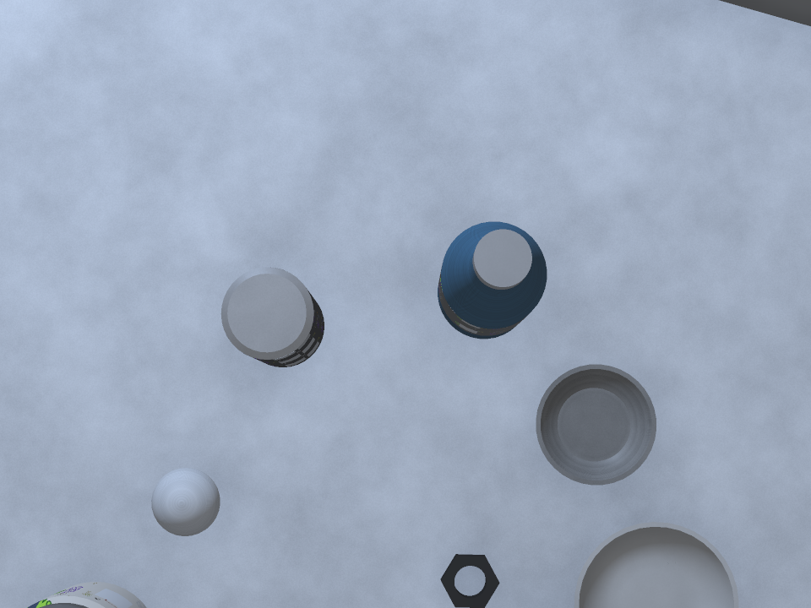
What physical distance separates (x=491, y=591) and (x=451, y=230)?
0.232m

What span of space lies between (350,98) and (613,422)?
27.0 centimetres

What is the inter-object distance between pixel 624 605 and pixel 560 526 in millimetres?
64

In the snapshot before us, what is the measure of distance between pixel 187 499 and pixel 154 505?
0.024 m

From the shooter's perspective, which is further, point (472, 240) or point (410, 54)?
point (410, 54)

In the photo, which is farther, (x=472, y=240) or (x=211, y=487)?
(x=211, y=487)

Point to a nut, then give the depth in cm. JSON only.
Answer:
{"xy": [477, 598], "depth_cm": 110.5}

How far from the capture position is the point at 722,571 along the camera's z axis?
43.37 inches

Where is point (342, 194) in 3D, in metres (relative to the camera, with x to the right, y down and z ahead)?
(-0.041, -0.071, 1.140)

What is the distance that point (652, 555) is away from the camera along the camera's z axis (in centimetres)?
111.9

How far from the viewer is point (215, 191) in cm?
114.0

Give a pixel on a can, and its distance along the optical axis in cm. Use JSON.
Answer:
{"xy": [272, 317], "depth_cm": 100.0}

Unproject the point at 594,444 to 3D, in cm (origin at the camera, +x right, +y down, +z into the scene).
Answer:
(12.1, 9.0, 112.4)

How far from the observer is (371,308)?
1135 millimetres

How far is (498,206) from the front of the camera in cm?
113.9

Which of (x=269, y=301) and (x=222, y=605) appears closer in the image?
(x=269, y=301)

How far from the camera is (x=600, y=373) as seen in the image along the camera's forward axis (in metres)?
1.119

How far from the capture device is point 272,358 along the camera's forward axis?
39.46 inches

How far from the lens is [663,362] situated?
1.132m
